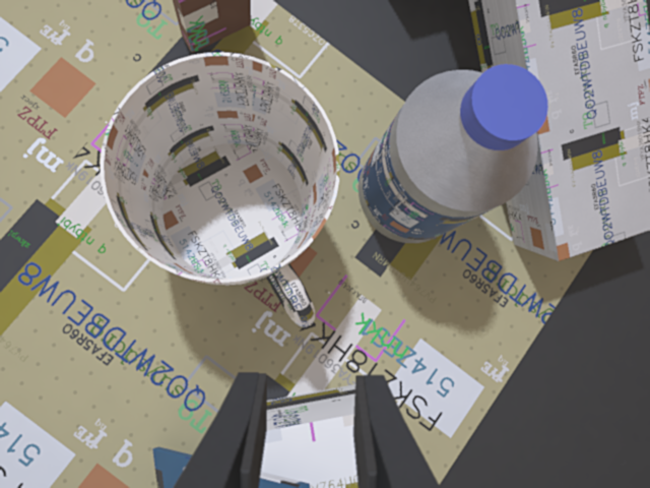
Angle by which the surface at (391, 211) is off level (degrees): 90
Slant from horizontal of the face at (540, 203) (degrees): 90
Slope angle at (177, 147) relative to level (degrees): 83
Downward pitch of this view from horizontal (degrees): 80
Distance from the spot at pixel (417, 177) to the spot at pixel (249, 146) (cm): 13.1
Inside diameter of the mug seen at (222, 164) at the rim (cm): 9.7
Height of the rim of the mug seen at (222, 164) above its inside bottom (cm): 9.8
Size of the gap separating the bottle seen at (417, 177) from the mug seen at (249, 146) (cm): 2.7
